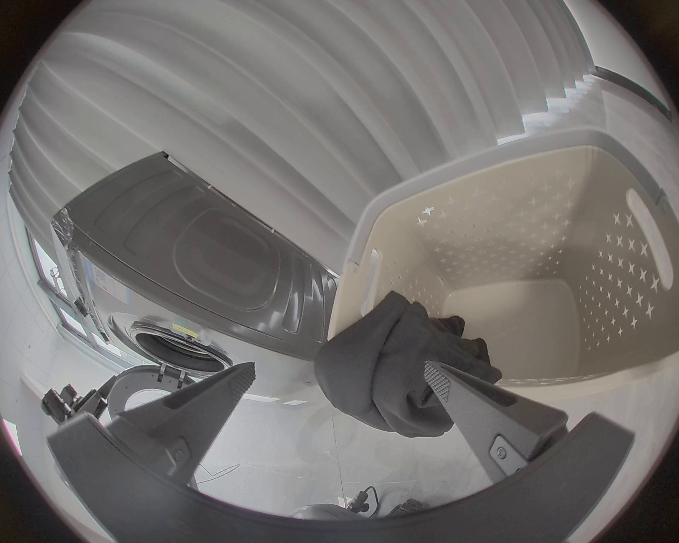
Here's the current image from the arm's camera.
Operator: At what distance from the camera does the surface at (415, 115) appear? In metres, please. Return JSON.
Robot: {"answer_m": 0.419}
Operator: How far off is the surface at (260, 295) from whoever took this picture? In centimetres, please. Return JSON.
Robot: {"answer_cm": 40.8}
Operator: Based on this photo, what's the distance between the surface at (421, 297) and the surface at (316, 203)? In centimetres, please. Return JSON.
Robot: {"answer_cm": 46.6}
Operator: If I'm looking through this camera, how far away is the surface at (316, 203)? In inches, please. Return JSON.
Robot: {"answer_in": 24.4}
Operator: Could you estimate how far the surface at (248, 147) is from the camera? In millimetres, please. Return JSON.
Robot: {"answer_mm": 461}
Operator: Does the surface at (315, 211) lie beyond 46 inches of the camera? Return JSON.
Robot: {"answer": false}
